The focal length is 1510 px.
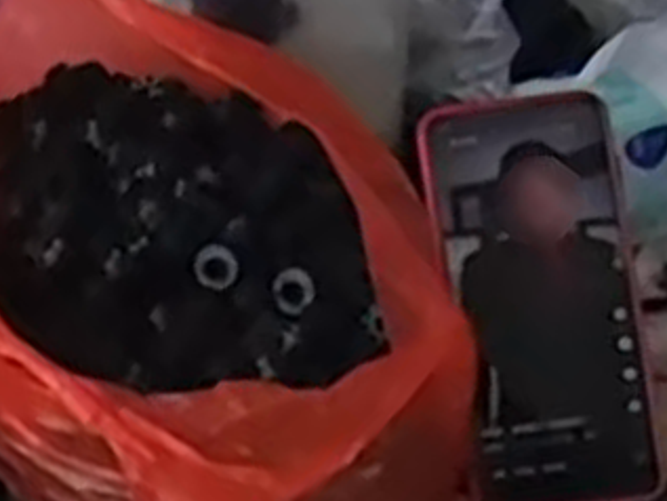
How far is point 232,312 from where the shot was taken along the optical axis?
0.614m

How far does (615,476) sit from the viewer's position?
24.50 inches

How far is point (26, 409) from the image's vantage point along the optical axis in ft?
1.861

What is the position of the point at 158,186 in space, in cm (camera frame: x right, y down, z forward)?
(-7.5, -2.7, 64.5)

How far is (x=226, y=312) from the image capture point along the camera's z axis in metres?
0.615

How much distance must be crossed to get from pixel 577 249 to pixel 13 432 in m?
0.236

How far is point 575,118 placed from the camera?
2.031ft

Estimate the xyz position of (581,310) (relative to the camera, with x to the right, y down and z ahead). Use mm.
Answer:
(99, 23, 626)

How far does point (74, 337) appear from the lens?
602mm

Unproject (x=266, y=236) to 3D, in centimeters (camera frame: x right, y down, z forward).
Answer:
(-2.8, -0.6, 63.3)

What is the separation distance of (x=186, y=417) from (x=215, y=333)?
0.210 feet

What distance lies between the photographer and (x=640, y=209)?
84.2cm

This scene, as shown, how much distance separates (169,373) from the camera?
1.943 feet

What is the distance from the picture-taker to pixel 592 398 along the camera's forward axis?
62.2 centimetres

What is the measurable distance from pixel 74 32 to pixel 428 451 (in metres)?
0.274
